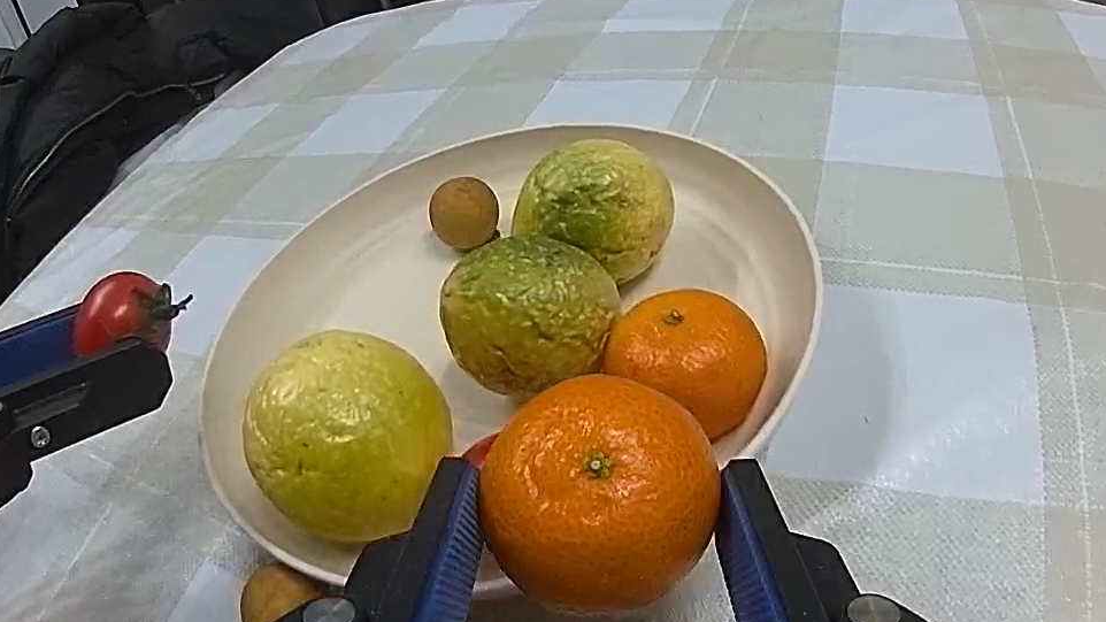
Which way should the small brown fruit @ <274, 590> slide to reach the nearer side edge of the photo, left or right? left
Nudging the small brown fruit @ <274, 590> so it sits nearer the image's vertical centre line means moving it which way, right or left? right
